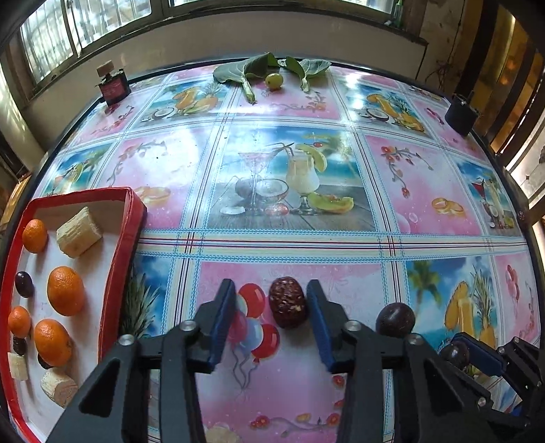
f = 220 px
[request] What's nearer the camera in this picture, the spot at (127, 125) or the spot at (245, 235)?
[reply] spot at (245, 235)
[request] What's nearer the camera in this picture, the spot at (137, 318) or the spot at (385, 172)?
[reply] spot at (137, 318)
[request] What's nearer the camera in this picture, the spot at (402, 166) or the spot at (129, 123)?
[reply] spot at (402, 166)
